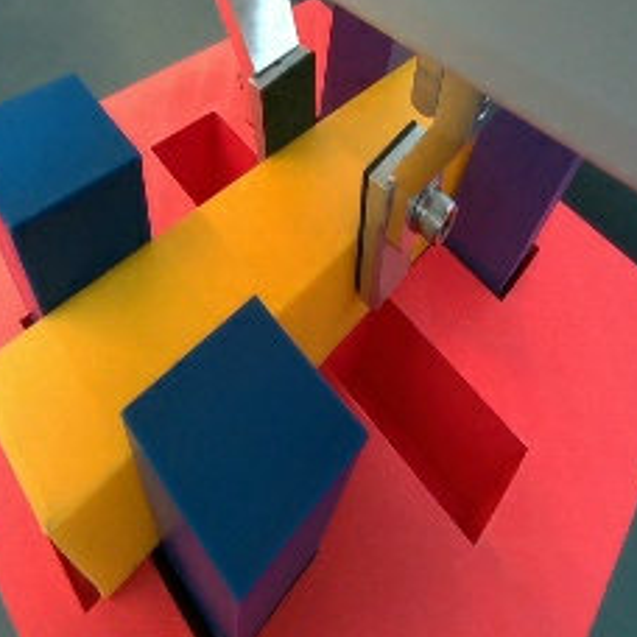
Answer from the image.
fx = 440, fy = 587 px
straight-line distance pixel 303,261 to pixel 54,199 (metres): 0.059
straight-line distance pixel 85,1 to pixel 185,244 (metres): 0.291
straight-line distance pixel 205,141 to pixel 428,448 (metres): 0.144
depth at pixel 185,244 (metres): 0.116
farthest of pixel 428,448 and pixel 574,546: pixel 428,448
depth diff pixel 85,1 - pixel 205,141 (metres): 0.113
